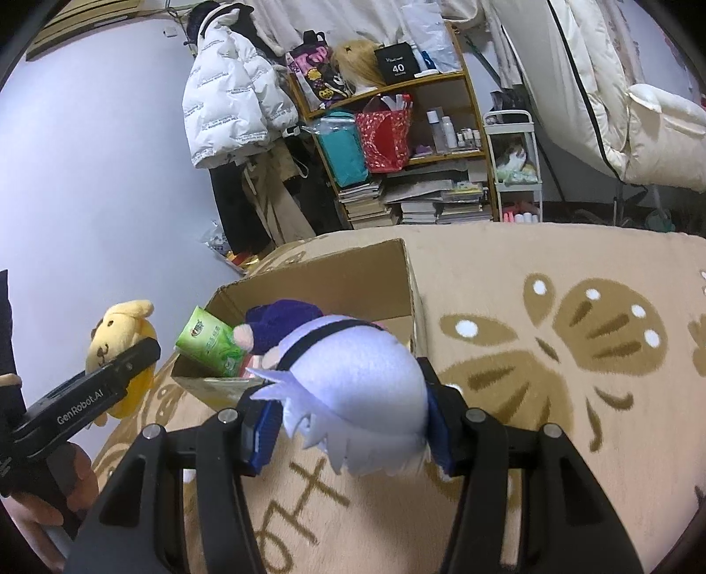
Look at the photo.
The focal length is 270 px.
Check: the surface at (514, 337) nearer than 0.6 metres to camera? yes
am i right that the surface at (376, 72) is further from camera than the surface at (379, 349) yes
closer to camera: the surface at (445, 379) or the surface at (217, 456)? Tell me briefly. The surface at (217, 456), it seems.
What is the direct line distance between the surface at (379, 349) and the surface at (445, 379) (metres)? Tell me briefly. Roughly 0.194 metres.
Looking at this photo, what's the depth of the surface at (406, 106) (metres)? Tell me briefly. Somewhere near 0.798 metres.
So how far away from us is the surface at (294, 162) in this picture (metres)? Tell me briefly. 1.153 metres or so.
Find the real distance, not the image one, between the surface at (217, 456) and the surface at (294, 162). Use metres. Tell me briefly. It comes to 1.300 metres.
